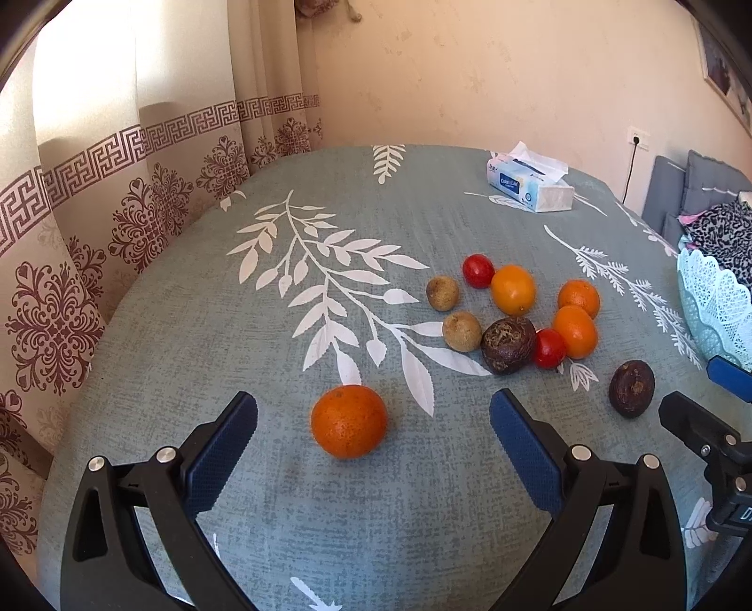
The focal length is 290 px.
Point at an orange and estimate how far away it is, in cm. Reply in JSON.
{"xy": [348, 419], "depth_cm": 12.5}
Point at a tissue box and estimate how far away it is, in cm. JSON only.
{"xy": [513, 176], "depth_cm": 36.1}
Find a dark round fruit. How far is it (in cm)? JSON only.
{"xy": [507, 344], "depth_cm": 16.7}
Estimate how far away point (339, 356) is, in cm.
19.3
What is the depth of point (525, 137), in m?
0.92
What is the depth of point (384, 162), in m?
0.47
